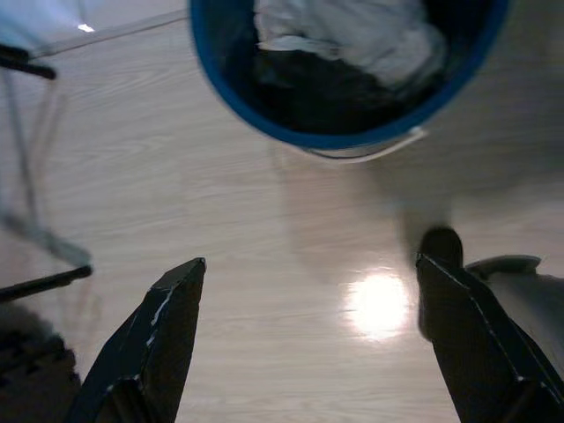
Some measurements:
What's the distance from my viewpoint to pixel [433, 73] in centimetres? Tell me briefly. Pixel [433, 73] is at a depth of 37.4 cm.
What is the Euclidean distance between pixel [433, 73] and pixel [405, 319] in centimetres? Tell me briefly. As the crow flies, pixel [433, 73] to pixel [405, 319] is 41.3 cm.
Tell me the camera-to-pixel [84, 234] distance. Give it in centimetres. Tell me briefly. The camera sees pixel [84, 234] at a depth of 78.8 cm.
